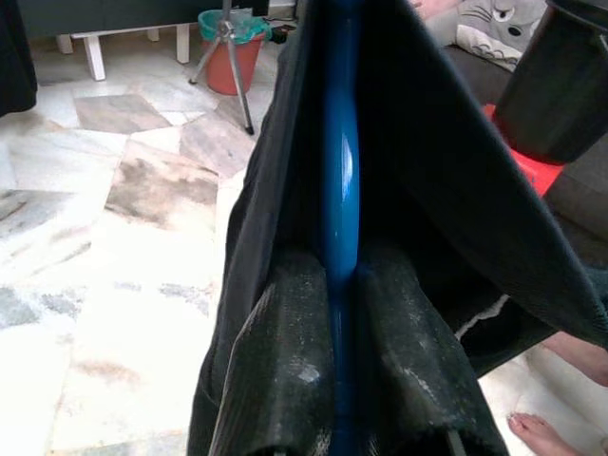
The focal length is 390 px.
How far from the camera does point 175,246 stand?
100.3 cm

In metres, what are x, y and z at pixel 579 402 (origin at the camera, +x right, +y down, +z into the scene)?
(0.723, 0.463, 1.033)

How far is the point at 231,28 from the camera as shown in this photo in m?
1.280

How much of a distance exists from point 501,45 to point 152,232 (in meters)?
1.239

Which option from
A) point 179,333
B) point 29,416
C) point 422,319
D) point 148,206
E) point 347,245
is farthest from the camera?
point 148,206

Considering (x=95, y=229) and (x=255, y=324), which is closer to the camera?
(x=255, y=324)

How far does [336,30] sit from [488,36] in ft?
4.796

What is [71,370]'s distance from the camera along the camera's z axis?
29.76 inches

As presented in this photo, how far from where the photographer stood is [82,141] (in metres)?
1.161

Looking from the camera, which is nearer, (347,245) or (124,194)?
(347,245)

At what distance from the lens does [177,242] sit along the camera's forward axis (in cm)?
101.1

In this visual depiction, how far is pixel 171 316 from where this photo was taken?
0.880 m

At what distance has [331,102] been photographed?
9.3 centimetres

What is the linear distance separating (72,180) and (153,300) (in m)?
0.446

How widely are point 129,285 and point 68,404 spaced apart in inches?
10.60

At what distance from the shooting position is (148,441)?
71.1 centimetres

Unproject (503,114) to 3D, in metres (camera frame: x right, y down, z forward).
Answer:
(0.511, -0.303, 1.010)

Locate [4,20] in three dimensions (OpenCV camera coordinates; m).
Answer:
(-0.726, -0.499, 0.917)

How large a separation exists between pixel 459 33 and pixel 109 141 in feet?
4.010

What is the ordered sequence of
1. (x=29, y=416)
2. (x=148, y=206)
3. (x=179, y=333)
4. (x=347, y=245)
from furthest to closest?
(x=148, y=206)
(x=179, y=333)
(x=29, y=416)
(x=347, y=245)

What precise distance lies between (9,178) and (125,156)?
293 millimetres

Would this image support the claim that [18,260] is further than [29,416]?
Yes

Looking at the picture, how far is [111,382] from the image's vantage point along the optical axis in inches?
29.92
